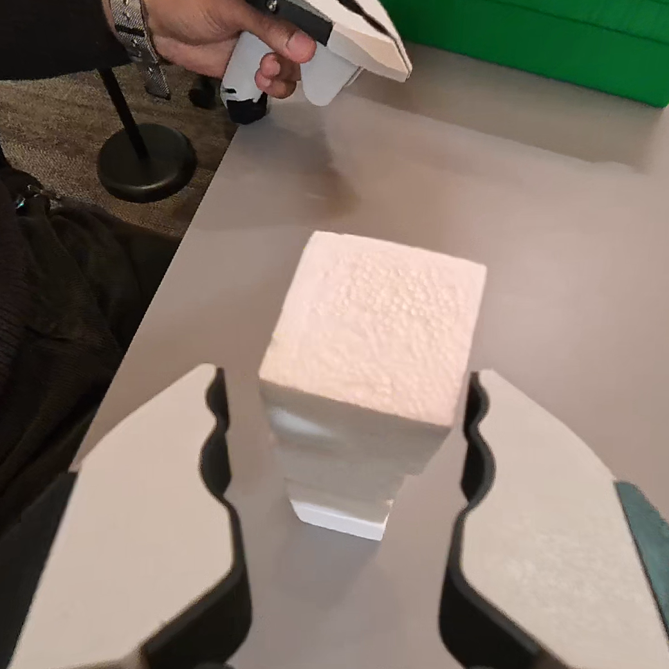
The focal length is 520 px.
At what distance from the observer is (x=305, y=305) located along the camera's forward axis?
0.135 metres

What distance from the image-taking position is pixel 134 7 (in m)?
0.383

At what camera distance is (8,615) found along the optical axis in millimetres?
64

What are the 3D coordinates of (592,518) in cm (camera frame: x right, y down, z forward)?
(4.2, 3.0, 7.9)

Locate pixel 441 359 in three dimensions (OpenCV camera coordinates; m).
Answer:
(0.027, 0.007, 0.127)

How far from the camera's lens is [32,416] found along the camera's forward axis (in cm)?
36.0

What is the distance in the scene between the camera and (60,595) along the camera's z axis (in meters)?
0.067

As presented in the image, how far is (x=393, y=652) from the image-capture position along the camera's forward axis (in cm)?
25.8

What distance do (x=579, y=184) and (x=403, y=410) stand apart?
1.209 ft

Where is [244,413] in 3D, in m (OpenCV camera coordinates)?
(-0.056, 0.053, 0.328)

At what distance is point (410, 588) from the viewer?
27.4 cm

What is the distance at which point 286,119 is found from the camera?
45.4 cm

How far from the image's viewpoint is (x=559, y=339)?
351 mm
